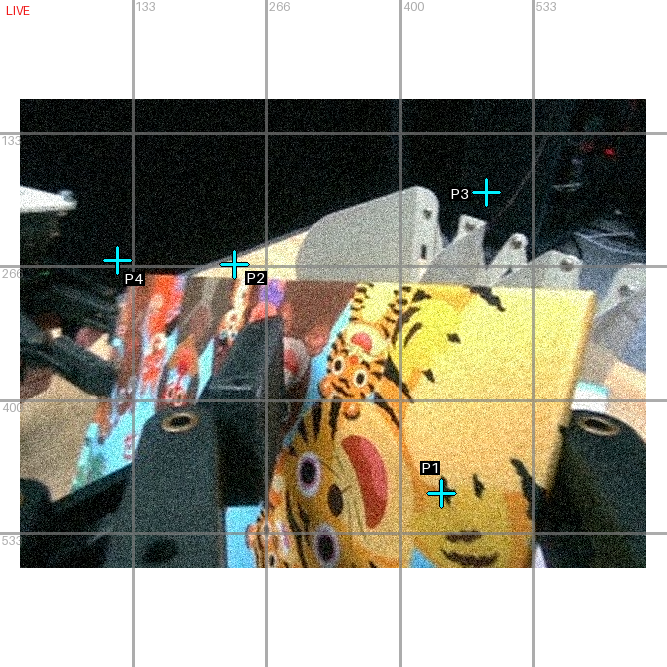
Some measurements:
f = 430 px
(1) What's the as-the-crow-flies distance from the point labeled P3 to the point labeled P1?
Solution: 159.2 cm.
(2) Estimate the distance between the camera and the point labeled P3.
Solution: 149.0 cm.
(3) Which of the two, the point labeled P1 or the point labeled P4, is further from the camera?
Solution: The point labeled P4.
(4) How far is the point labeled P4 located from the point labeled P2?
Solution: 74.6 cm.
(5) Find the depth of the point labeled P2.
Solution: 62.6 cm.
